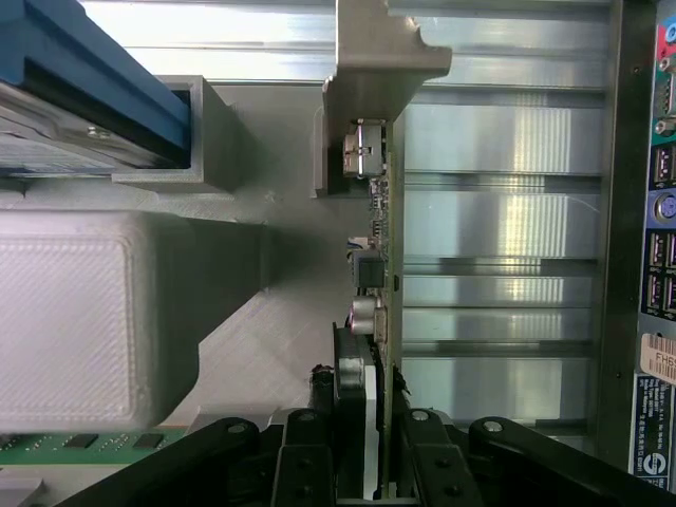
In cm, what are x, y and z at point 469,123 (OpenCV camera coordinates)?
(6.1, -6.2, 19.1)

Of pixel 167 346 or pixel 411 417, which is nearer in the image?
pixel 167 346

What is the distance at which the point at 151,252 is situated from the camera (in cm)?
5.0

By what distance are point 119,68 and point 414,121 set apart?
12.8 centimetres

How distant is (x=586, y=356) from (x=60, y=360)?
21.6 cm

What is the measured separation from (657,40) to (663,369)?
5.34 inches

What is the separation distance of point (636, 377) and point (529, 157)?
109mm

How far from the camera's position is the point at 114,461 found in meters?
0.168

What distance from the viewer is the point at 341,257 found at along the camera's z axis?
0.189m

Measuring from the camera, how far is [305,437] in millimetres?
95

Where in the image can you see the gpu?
[380,243]

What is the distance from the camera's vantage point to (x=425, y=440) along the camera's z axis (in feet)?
0.308

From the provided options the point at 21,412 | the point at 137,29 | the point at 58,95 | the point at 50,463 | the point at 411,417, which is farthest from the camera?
the point at 137,29

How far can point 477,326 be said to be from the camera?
0.198 metres

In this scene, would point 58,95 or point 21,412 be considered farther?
point 58,95

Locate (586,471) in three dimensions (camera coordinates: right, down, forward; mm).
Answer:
(51, 43, 83)

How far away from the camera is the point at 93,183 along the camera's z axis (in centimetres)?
18.4

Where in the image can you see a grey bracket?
[370, 63]

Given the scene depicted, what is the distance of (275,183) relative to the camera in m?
0.187
